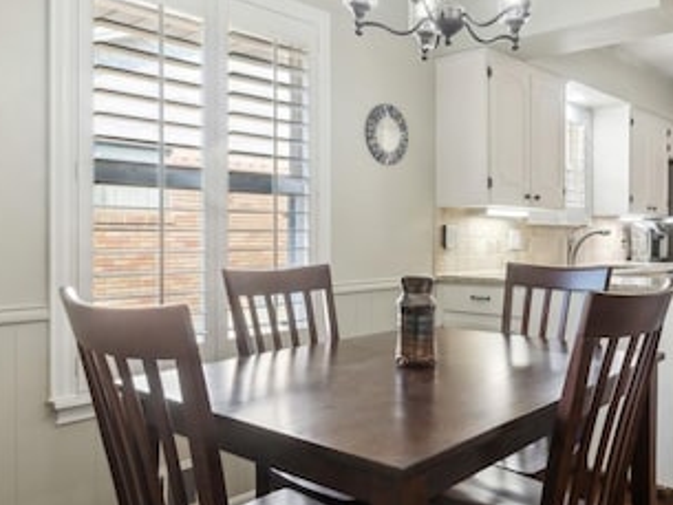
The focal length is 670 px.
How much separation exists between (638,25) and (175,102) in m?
2.11

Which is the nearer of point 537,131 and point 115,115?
point 115,115

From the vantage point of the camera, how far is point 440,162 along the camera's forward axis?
12.1 ft

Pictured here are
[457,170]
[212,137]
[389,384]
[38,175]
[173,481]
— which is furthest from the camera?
[457,170]

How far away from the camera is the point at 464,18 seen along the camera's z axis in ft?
6.20

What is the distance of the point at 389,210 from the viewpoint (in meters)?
3.46

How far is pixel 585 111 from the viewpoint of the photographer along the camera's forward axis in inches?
200

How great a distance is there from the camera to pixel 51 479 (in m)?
2.38

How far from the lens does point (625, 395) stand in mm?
1529

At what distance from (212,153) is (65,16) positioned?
70 cm

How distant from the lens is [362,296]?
10.9ft

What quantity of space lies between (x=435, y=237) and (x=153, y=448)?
2577mm

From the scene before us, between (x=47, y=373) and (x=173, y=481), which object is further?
(x=47, y=373)

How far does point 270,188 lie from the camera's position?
2.92m

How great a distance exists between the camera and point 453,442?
125 centimetres

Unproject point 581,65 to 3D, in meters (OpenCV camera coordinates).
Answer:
(1.70, -1.30, 4.40)

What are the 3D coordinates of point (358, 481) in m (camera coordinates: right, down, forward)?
(0.05, 0.41, 1.23)

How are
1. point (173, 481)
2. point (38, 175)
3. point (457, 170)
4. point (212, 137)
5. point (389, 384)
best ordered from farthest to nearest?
point (457, 170) > point (212, 137) > point (38, 175) > point (389, 384) > point (173, 481)

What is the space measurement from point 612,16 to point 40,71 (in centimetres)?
235

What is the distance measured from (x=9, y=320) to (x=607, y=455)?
1.83m

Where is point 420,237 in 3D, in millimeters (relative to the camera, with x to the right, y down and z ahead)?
(475, -89, 3650)

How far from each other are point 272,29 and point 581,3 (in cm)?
145

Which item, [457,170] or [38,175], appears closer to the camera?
[38,175]
